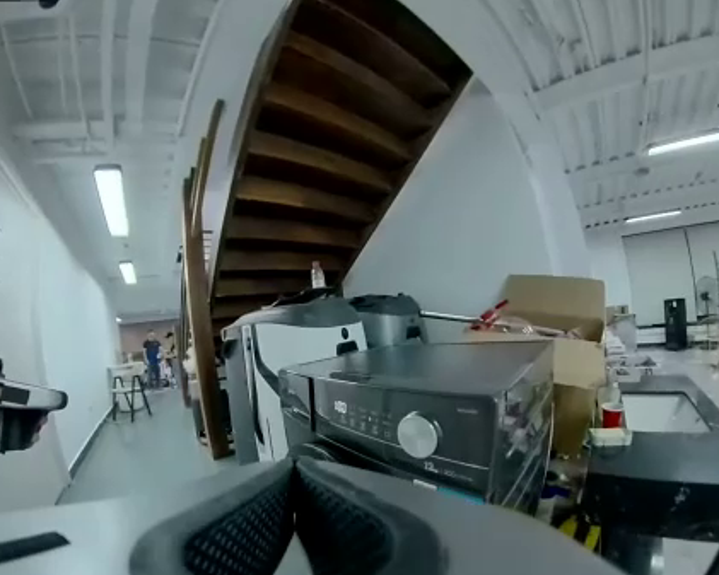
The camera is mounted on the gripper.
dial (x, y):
(417,434)
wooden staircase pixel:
(318,113)
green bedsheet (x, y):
Can't see any green bedsheet.
